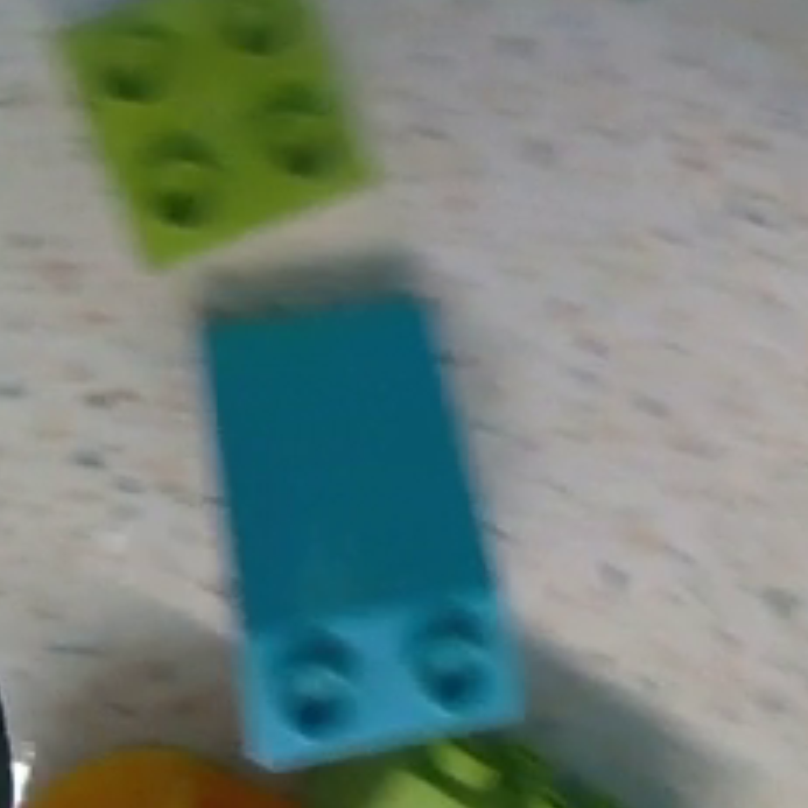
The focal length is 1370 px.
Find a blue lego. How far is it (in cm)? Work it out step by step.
Pixel: (358, 522)
Edge pixels: (233, 539), (473, 491)
Size in the image = √((473 - 233)² + (539 - 491)²) = 245 px
Physical size ≈ 2.9 cm
Distance = focal length × physical size / size in the image = 1370 × 2.9 / 245 = 16.2 cm
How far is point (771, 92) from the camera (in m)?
0.206
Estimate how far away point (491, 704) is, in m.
0.160
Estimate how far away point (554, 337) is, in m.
0.200
